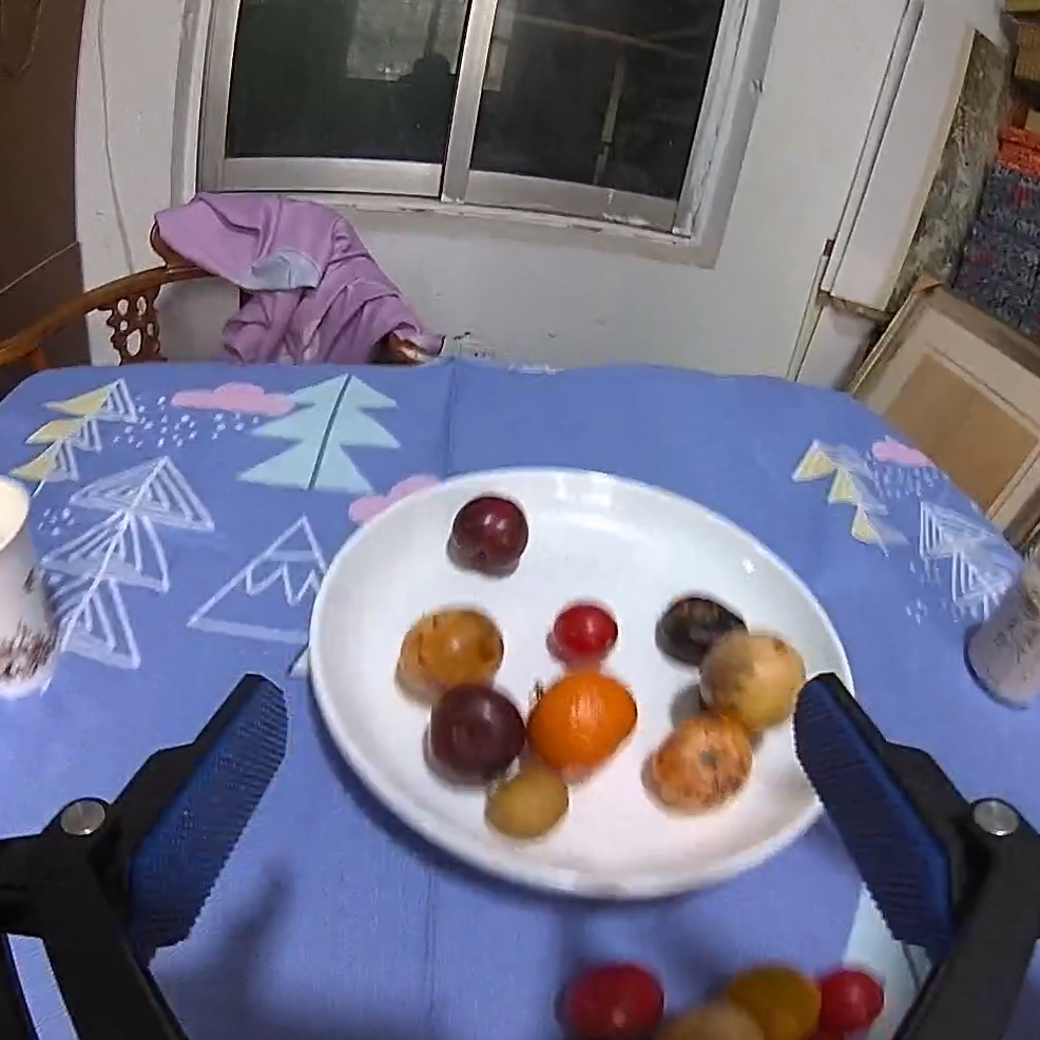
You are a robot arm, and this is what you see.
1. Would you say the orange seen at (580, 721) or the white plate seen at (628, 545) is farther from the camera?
The white plate is further.
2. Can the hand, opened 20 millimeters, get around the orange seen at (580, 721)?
No.
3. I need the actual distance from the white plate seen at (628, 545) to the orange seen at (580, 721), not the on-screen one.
6.4 inches or so.
